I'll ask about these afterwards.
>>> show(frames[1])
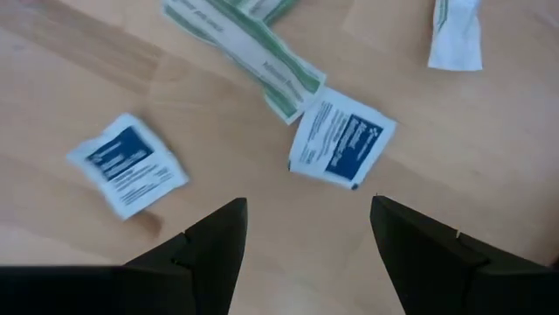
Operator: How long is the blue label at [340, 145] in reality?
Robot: 3.4 centimeters
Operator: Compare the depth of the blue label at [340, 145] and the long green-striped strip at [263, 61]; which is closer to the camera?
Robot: The long green-striped strip
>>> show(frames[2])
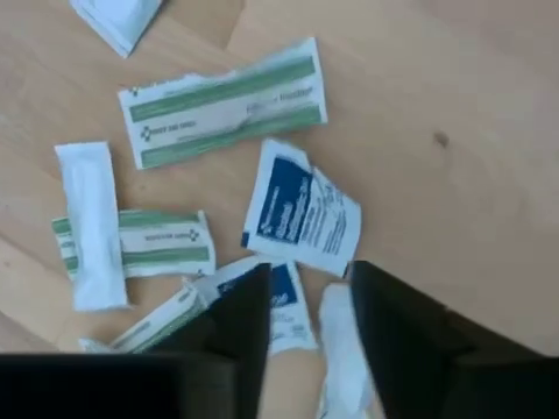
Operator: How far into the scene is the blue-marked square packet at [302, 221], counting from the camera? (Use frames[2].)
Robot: 15.8 centimeters
